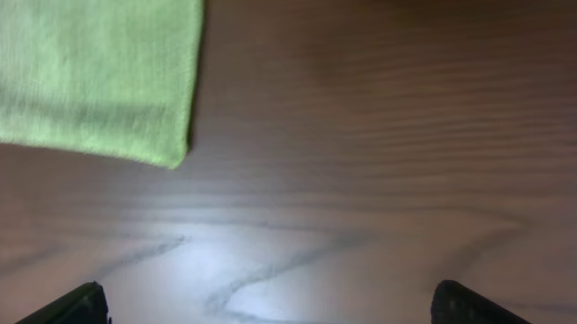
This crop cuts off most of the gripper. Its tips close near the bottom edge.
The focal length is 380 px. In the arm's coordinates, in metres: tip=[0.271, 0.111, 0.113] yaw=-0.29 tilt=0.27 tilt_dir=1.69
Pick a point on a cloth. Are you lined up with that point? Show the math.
Cloth: at (48, 52)
Spot straight below the gripper: (289, 195)
Gap right in the image: about -0.140 m
Gap up in the image: about 0.081 m
Image right, in the arm's axes = (cos(yaw), sin(yaw)) = (cos(-0.29), sin(-0.29)) = (0.958, -0.286)
Image up, in the arm's axes = (-sin(yaw), cos(yaw)) = (0.286, 0.958)
Move = gap right * image right + gap up * image up = -0.140 * (0.958, -0.286) + 0.081 * (0.286, 0.958) = (-0.111, 0.118) m
Goal = tip + move = (0.271, 0.111) + (-0.111, 0.118) = (0.160, 0.229) m
Distance to move = sqrt((-0.111)^2 + 0.118^2) = 0.162 m
Lined up (within 0.02 m)? 0.162 >= 0.02, so no
